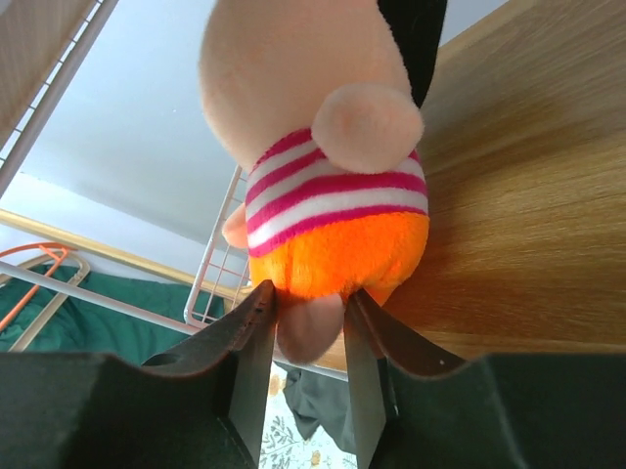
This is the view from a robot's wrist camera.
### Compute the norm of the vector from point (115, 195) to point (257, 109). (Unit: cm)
72.5 centimeters

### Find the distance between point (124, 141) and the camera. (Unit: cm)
53.9 centimeters

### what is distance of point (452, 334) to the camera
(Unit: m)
0.140 meters

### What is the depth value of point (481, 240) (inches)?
5.7 inches

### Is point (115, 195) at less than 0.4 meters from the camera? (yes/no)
no

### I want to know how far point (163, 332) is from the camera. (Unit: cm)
75.2 centimeters

